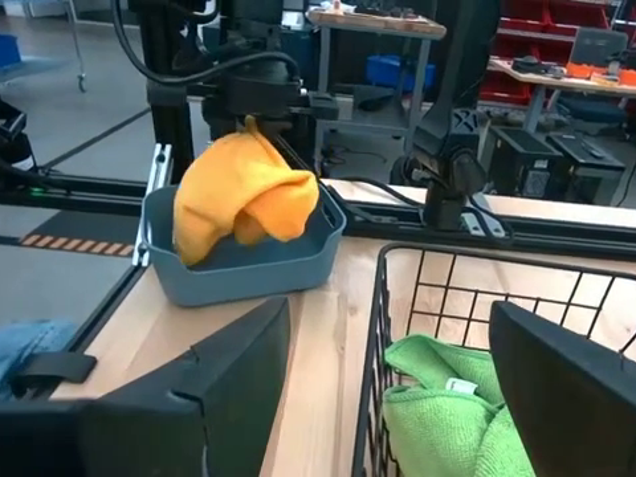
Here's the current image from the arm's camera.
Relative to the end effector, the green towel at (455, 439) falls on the right.
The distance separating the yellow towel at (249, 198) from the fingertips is 30.4 centimeters.
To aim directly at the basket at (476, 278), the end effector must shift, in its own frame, down.
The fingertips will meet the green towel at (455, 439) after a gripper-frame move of 4.2 centimeters to the right, 12.1 centimeters down and 7.8 centimeters forward.
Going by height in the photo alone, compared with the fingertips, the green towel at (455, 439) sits lower.
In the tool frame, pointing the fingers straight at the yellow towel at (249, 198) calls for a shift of 10.6 centimeters to the left and 4.4 centimeters down.
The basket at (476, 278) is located 43.5 centimeters from the end effector's fingertips.
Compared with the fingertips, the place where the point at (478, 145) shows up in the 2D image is higher.
